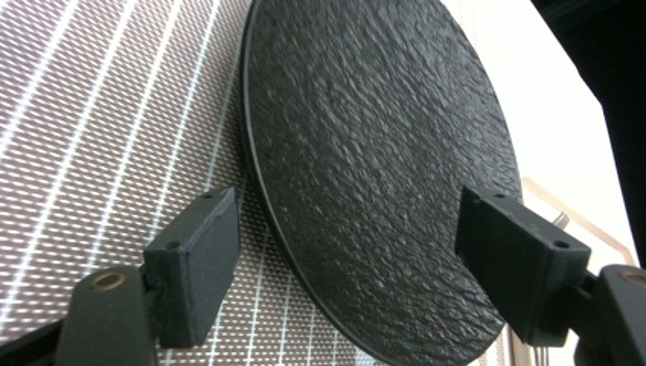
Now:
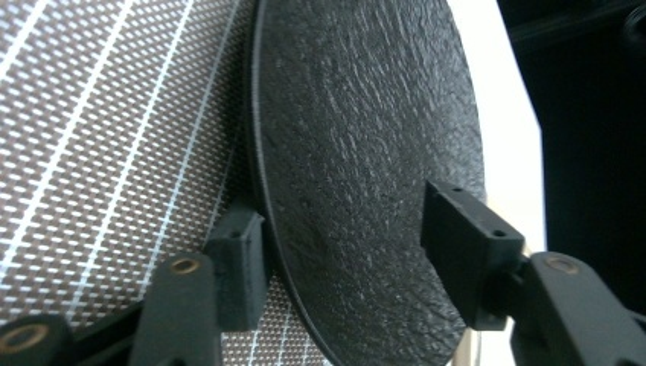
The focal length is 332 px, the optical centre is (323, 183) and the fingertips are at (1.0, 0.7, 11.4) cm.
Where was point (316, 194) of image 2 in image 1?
[322, 196]
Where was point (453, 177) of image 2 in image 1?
[479, 166]
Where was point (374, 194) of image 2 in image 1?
[387, 191]
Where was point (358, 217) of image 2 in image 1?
[371, 213]
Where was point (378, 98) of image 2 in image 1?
[381, 104]
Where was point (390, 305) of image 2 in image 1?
[416, 293]
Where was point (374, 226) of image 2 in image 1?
[390, 220]
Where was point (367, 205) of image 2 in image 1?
[381, 202]
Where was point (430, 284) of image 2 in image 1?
[463, 273]
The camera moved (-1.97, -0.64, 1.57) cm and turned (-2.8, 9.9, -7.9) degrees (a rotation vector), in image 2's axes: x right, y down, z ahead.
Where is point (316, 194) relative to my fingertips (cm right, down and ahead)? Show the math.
Same point in image 1: (322, 196)
Lens distortion: small
Corrected for the turn = (322, 196) rotated by (2.8, -9.9, 7.9) degrees = (264, 176)
Parallax in x = 264 − 316 = -52 px
Pixels from centre = 264 − 323 = -59 px
Depth = (focal length × move right − pixels from centre × move ahead) / parallax = (332 × (-1.97) − (-59) × 1.57) / (-52) = (-654.04 − (-92.63)) / (-52) = -561.41 / (-52) = 10.8 cm
Right of the camera = (x − centre x) × depth / focal length = (316 − 323) × 10.8 / 332 = -0.2 cm
Down from the camera = (y − centre y) × depth / focal length = (194 − 183) × 10.8 / 332 = 0.4 cm
From the fingertips = (right, down, depth) − fingertips = (-0.2, 0.4, 10.8) − (1.0, 0.7, 11.4) = (-1.2, -0.3, -0.6) cm
Between the fingers? yes
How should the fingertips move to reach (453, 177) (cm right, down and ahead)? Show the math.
Same point in image 1: (479, 166)
Lens distortion: small
Corrected for the turn = (479, 166) rotated by (2.8, -9.9, 7.9) degrees = (416, 168)
Parallax in x = 416 − 453 = -37 px
Pixels from centre = 416 − 323 = 93 px
Depth = (focal length × move right − pixels from centre × move ahead) / parallax = (332 × (-1.97) − 93 × 1.57) / (-37) = (-654.04 − 146.01) / (-37) = -800.05 / (-37) = 21.6 cm
Right of the camera = (x − centre x) × depth / focal length = (453 − 323) × 21.6 / 332 = 8.5 cm
Down from the camera = (y − centre y) × depth / focal length = (177 − 183) × 21.6 / 332 = -0.4 cm
From the fingertips = (right, down, depth) − fingertips = (8.5, -0.4, 21.6) − (1.0, 0.7, 11.4) = (7.5, -1.1, 10.2) cm
Between the fingers? no
